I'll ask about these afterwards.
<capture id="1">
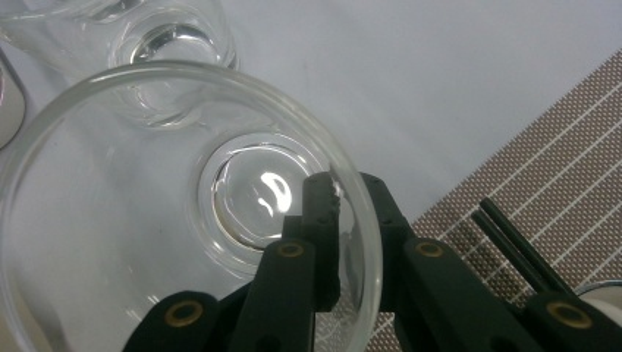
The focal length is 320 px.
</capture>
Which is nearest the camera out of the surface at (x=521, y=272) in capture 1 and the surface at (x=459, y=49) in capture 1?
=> surface at (x=521, y=272) in capture 1
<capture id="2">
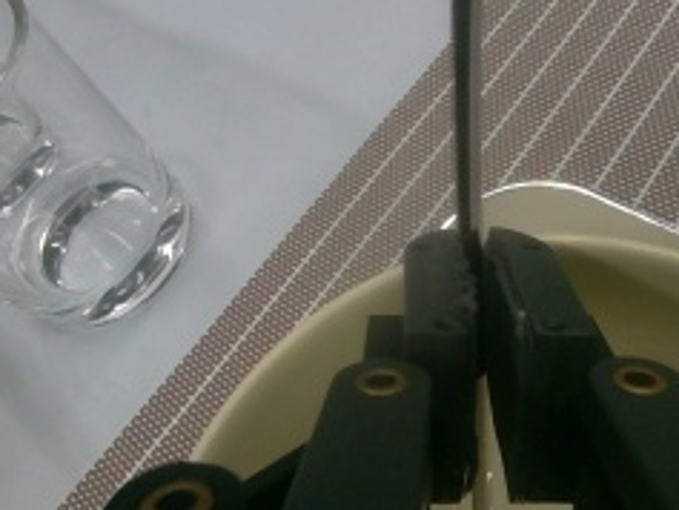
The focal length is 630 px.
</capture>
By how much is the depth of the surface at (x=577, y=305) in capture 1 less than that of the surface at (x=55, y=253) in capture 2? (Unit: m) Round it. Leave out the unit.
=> 0.14
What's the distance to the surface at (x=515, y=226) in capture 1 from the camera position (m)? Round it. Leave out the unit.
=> 0.14
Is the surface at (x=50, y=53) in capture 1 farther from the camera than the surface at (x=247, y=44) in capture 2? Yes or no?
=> No.
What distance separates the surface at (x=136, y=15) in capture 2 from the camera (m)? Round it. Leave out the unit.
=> 0.29
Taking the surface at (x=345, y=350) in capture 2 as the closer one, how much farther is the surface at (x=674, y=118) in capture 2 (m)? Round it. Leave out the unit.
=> 0.09
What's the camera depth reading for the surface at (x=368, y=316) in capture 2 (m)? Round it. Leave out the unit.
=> 0.09
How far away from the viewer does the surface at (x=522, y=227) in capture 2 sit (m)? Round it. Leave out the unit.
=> 0.17
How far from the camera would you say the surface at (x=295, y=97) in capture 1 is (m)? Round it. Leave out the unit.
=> 0.16
